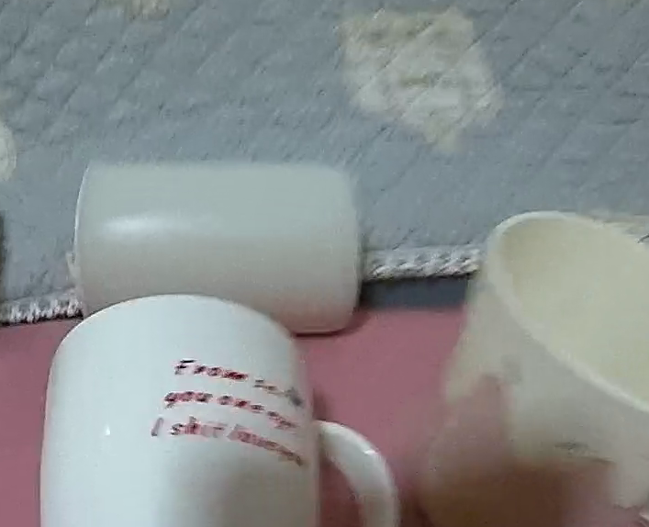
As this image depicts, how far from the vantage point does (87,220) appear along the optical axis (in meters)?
0.200

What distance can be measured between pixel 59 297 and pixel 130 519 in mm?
218

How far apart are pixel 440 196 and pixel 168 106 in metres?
0.164

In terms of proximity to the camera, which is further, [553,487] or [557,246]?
[557,246]

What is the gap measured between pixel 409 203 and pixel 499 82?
0.101m

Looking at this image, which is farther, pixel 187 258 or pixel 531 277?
pixel 187 258

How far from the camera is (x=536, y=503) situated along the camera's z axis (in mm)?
130

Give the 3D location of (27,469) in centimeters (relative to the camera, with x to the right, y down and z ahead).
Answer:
(-11.0, 7.3, 17.8)

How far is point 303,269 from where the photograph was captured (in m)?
0.219

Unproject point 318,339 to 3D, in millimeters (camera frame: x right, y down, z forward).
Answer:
(-2, 33, 246)

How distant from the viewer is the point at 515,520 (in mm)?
136

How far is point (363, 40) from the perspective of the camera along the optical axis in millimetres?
318

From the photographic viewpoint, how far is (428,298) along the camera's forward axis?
289 millimetres

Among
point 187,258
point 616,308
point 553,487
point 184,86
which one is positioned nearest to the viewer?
point 553,487

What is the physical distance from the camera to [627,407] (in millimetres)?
109

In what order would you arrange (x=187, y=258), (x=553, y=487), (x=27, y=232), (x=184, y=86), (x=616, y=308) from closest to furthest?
1. (x=553, y=487)
2. (x=616, y=308)
3. (x=187, y=258)
4. (x=27, y=232)
5. (x=184, y=86)

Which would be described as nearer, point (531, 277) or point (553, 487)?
point (553, 487)

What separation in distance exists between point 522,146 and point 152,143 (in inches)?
8.65

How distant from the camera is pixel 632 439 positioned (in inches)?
4.41

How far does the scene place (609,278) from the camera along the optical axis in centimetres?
16.3

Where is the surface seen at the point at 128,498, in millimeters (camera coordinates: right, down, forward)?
(-39, 47, 102)

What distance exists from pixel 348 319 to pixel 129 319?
0.406 feet

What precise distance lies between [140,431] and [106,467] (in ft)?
0.036
